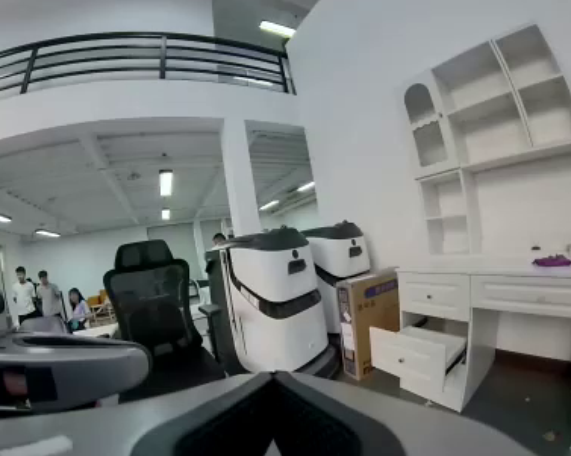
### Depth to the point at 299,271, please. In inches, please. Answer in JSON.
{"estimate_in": 51.9}

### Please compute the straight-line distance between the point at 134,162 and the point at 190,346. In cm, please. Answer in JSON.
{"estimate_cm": 274.1}

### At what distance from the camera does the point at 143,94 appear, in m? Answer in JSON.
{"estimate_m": 1.754}

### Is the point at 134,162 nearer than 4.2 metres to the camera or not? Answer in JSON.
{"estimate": true}

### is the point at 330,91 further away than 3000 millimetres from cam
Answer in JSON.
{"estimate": false}

